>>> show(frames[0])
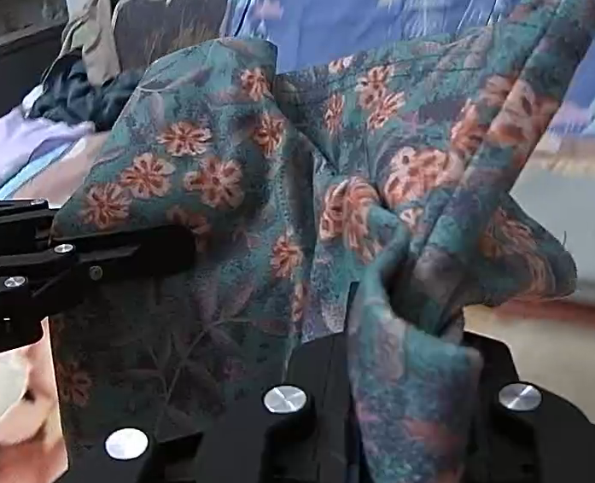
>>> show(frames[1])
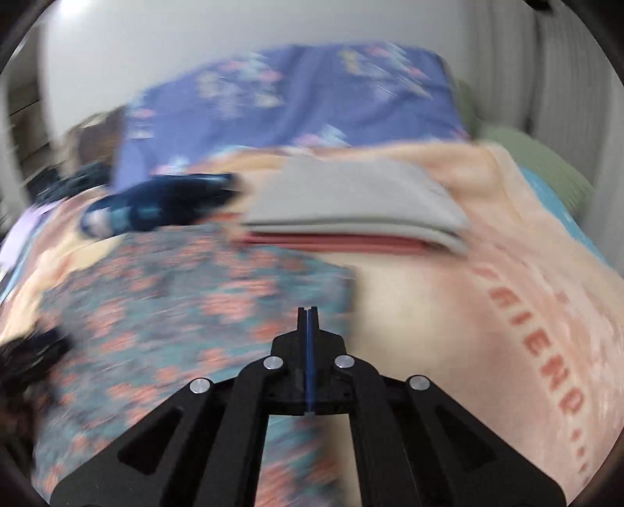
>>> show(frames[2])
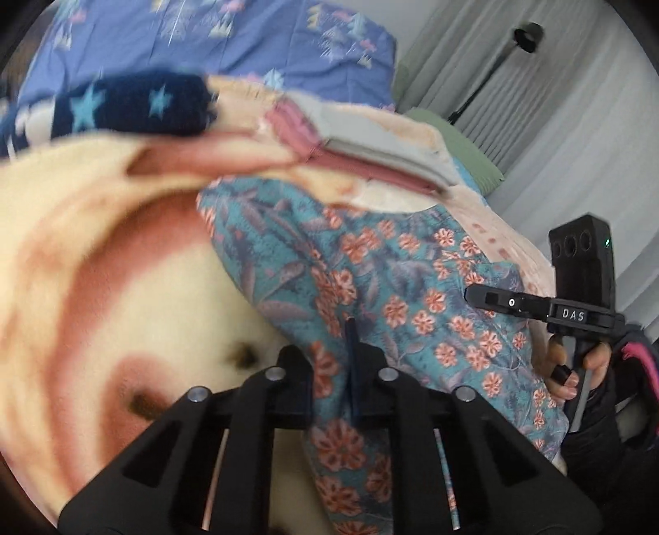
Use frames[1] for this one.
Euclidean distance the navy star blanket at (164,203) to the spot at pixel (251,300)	0.207 metres
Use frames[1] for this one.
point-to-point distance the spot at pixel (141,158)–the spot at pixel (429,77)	1.259 metres
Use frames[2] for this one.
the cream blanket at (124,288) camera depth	0.102 metres
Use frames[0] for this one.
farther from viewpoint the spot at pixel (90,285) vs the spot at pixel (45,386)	the spot at pixel (45,386)
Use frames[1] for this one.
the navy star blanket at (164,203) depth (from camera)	0.276 metres
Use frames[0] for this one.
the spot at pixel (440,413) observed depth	0.070 metres
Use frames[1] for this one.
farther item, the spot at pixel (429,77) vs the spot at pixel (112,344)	the spot at pixel (429,77)
